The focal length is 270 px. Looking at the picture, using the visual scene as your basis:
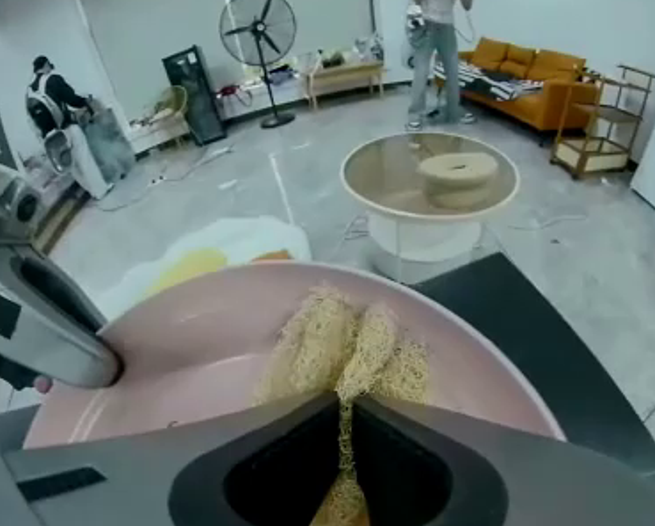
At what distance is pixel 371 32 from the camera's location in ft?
8.476

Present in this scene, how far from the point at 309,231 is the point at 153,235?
1128 mm

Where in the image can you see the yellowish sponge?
[341,345]

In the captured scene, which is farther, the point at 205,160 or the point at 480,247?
the point at 205,160

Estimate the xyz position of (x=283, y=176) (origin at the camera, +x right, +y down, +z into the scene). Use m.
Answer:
(-0.317, -0.601, 1.834)

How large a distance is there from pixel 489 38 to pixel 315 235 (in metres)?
2.931

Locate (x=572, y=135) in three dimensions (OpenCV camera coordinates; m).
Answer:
(1.987, -1.056, 1.554)

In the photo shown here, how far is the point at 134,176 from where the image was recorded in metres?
2.608

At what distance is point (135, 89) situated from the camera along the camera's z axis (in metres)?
2.502

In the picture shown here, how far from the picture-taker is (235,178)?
1.972m

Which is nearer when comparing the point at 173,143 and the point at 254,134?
the point at 254,134

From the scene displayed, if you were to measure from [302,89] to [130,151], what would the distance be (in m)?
2.203

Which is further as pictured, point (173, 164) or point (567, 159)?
point (173, 164)

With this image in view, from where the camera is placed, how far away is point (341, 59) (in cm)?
256.5

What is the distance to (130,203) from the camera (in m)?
2.143

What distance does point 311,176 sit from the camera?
175.8 centimetres

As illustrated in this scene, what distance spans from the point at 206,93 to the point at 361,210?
2191 mm

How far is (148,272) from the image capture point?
1088mm
